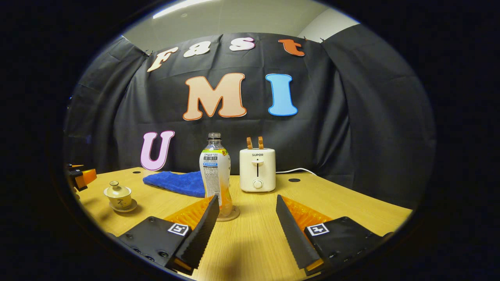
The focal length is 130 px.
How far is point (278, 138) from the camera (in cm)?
74.8
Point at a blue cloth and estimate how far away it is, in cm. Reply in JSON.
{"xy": [184, 184], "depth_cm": 41.1}
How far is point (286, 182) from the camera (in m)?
0.530
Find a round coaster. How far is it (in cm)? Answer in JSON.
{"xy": [235, 212], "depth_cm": 27.0}
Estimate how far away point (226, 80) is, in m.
0.721
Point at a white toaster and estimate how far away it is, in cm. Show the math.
Location: (258, 159)
Edges: (239, 170), (275, 170)
Size in pixels = 275 - 239 = 36 px
Actual size ≈ 12.4 cm
Distance from the camera = focal length * actual size / size in pixels = 130 * 12.4 / 36 = 44.8 cm
